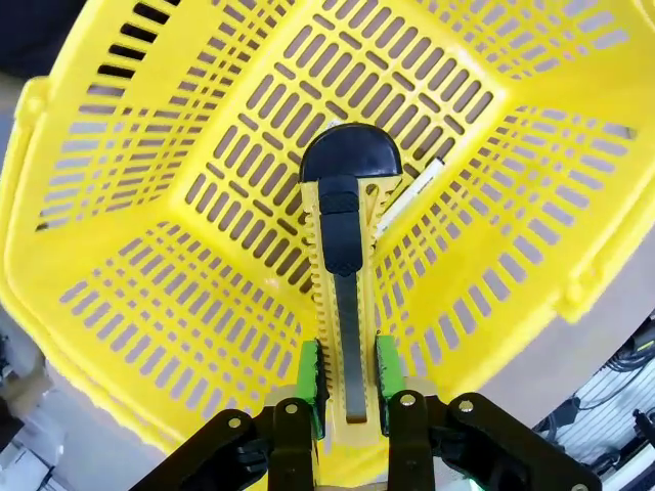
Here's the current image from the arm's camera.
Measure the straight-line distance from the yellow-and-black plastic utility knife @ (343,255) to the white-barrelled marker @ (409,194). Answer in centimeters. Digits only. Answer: 19.8
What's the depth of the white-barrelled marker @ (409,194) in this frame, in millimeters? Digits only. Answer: 305
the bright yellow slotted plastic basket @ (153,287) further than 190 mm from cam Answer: Yes.
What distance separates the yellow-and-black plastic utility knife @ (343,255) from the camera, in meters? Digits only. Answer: 0.125
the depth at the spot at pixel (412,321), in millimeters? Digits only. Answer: 223
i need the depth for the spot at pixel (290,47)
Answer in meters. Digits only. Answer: 0.279
